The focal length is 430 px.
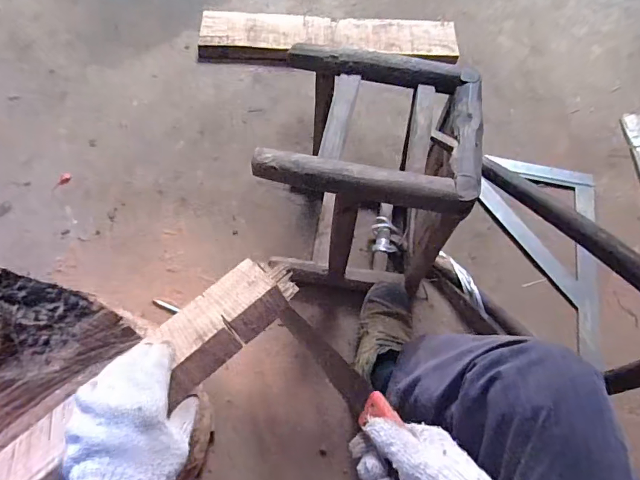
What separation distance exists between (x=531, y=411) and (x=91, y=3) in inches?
56.10

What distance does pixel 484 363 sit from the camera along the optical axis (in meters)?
0.400

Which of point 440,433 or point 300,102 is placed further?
point 300,102

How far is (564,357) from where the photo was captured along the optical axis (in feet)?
1.215

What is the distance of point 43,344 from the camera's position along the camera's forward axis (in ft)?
1.696

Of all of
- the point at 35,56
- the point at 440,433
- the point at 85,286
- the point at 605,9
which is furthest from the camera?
the point at 605,9

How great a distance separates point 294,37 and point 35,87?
0.652m

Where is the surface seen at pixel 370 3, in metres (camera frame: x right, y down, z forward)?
(0.148, -0.696, 1.268)

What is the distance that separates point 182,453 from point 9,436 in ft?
0.832

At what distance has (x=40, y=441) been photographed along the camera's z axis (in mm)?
448

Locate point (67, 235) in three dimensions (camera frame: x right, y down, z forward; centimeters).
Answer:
(-53.4, -1.0, 91.2)

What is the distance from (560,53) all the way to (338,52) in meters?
0.880

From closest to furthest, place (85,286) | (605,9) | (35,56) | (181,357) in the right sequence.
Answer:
(181,357), (85,286), (35,56), (605,9)

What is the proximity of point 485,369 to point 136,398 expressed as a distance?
0.322 meters

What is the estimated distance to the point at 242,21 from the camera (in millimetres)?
1112

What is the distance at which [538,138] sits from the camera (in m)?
1.087

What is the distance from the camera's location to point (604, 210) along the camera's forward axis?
102.3 cm

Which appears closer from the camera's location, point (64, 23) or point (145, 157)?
point (145, 157)

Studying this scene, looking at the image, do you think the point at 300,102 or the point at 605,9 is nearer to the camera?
the point at 300,102

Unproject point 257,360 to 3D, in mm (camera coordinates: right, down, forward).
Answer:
(-121, 233, 835)

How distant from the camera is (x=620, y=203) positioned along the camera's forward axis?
1004mm

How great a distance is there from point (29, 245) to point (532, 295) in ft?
3.477

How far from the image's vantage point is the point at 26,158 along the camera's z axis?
97.1cm
